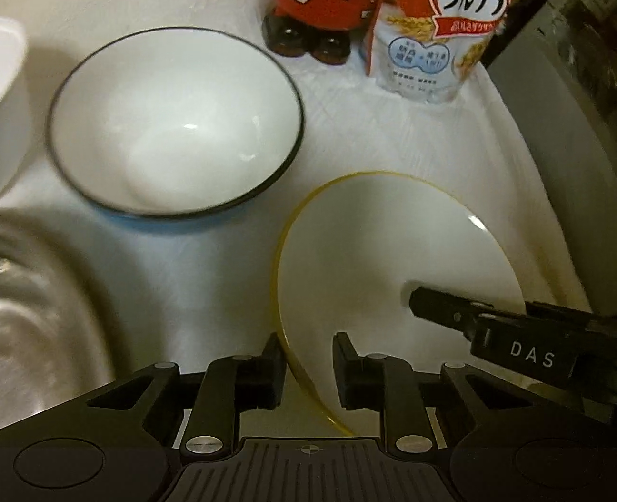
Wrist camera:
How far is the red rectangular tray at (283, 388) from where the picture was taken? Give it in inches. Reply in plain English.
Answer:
I can't answer that: there isn't a red rectangular tray in the photo.
How far back from the lens is the surface at (80, 375)? Give it in inches. Reply in plain English.
Answer:
I'd estimate 6.3 inches.
What's the distance from my viewpoint to the surface at (307, 23)? Give it in inches. Reply in plain English.
Answer:
Depth: 10.6 inches.
Order the surface at (418, 50) and the yellow-rimmed plate at (383, 245) by distance to the camera: which is closest? Reply in plain English.
Answer:
That's the yellow-rimmed plate at (383, 245).
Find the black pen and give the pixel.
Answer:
This image doesn't seem to have a black pen in it.
